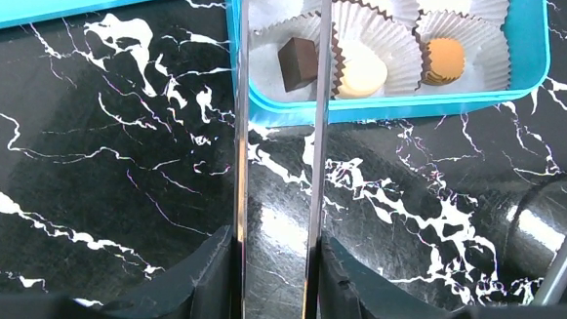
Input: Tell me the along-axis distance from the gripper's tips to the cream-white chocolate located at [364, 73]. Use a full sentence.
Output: The fingertips would come level with the cream-white chocolate located at [364, 73] after a forward move of 0.137 meters.
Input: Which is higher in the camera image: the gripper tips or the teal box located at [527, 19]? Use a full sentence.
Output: In the camera image, the teal box located at [527, 19] appears higher than the gripper tips.
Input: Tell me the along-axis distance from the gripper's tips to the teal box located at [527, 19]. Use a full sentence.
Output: The fingertips would come level with the teal box located at [527, 19] after a forward move of 0.153 meters.
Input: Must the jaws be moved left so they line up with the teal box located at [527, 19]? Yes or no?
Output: No
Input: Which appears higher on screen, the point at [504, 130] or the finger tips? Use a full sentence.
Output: In the shot, the point at [504, 130] appears higher than the finger tips.
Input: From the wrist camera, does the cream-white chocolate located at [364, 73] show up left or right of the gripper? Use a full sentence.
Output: For alignment with the cream-white chocolate located at [364, 73], the direction of travel is right.
